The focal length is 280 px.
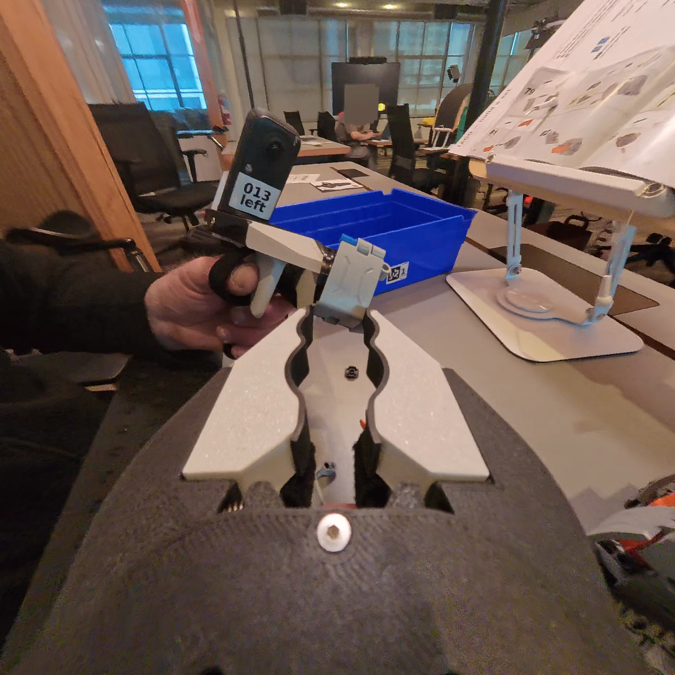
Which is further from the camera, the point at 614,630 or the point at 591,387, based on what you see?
the point at 591,387

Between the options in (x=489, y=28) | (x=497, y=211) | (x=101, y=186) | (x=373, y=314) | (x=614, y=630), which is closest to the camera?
(x=614, y=630)

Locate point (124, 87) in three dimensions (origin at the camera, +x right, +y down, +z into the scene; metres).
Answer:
(-3.108, -3.652, 4.134)

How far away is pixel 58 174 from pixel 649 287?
98.8 cm

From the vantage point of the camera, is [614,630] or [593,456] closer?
[614,630]

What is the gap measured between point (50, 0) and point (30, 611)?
5327 millimetres

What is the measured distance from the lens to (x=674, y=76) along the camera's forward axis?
259mm

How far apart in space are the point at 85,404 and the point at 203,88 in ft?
16.816

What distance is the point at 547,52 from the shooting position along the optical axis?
39.8 centimetres

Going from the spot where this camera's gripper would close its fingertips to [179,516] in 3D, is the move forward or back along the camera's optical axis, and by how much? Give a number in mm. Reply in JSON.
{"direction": "back", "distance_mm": 98}

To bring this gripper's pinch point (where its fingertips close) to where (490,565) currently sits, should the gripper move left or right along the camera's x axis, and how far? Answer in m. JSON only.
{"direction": "right", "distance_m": 0.024}

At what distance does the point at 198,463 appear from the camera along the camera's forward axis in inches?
2.53

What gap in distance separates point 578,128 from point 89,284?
0.525 m

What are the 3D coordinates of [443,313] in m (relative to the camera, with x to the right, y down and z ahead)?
(0.154, -0.035, 0.410)

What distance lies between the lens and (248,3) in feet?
16.111

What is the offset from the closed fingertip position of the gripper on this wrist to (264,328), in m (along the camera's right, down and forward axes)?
(-0.062, 0.007, 0.086)

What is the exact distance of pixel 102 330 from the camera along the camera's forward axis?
0.278 meters

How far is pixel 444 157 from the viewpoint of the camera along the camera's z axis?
2.426 metres

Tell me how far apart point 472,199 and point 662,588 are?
2.933m

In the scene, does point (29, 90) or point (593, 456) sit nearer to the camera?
point (593, 456)

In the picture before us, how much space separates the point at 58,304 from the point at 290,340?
11.85 inches

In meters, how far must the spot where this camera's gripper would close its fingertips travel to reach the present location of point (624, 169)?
0.289

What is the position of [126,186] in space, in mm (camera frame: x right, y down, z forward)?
(-1468, -1050, 1969)

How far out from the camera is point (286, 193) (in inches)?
43.28

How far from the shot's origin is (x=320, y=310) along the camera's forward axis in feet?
0.472

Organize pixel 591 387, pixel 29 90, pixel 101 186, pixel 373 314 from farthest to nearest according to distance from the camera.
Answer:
pixel 101 186 → pixel 29 90 → pixel 591 387 → pixel 373 314

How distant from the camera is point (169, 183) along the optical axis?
228.2 cm
